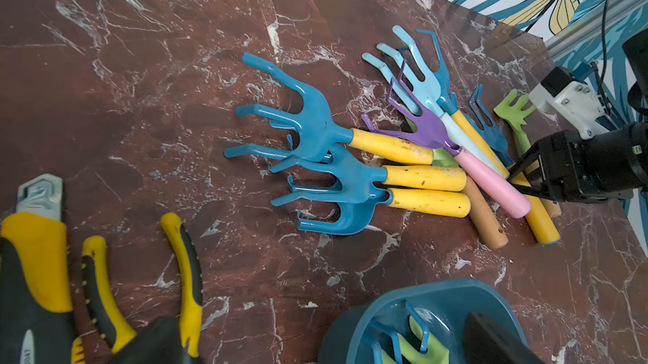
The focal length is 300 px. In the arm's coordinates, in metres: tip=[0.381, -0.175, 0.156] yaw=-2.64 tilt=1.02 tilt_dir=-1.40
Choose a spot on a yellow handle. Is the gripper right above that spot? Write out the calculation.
Yellow handle: pixel (391, 148)
Spot straight below the gripper: (225, 324)
Gap right in the picture ≈ 0.140 m
Gap up in the picture ≈ 0.150 m
Picture right, in the arm's axes = (cos(yaw), sin(yaw)) = (cos(-2.64), sin(-2.64)) = (-0.877, -0.481)
Picture up, in the arm's axes = (-sin(yaw), cos(yaw)) = (0.481, -0.877)
Move = gap right × picture right + gap up × picture up = 0.140 × (-0.877, -0.481) + 0.150 × (0.481, -0.877) = (-0.051, -0.199) m
Goal = tip + move = (0.381, -0.175) + (-0.051, -0.199) = (0.330, -0.374) m
Length of the move = √((-0.051)² + (-0.199)²) = 0.205 m
Lined up (within 0.02 m)? 0.205 ≥ 0.02, so no
